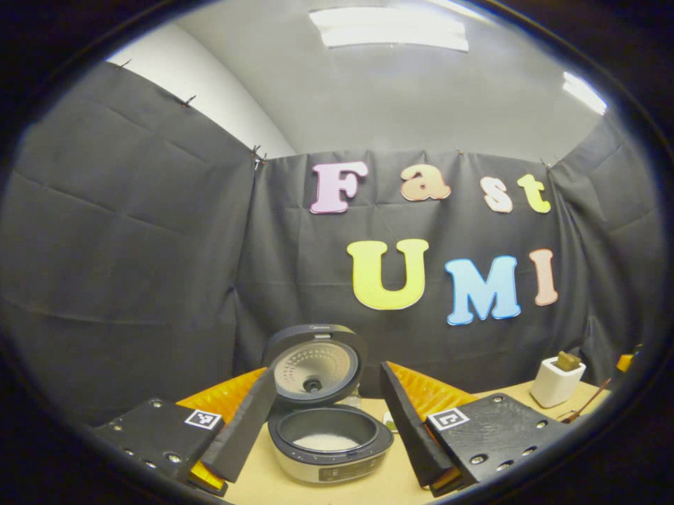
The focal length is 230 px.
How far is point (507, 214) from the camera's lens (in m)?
0.929

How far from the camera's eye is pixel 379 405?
0.681 meters

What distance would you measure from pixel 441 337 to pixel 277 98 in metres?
3.520

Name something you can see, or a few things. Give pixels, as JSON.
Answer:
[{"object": "rice cooker", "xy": [330, 467]}, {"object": "toaster", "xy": [556, 381]}]

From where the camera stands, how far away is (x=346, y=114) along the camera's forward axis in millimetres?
2596

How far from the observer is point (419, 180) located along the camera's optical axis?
1.130 metres

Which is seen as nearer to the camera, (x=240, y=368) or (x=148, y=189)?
(x=148, y=189)

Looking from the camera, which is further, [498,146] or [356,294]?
[498,146]

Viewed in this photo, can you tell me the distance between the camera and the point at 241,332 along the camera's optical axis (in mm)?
982

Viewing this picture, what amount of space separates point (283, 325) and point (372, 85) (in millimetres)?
3026

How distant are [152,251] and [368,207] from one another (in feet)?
3.360

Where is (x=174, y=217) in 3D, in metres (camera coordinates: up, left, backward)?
(0.173, 0.687, -0.758)

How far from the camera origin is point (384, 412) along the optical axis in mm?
610

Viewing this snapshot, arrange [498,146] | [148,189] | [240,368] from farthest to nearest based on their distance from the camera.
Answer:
[498,146] → [240,368] → [148,189]

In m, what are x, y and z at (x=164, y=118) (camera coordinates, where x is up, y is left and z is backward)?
(0.739, 0.814, -0.634)

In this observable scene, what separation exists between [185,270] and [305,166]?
0.987m

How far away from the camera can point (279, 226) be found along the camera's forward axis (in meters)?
1.188

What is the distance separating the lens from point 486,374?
2.255ft
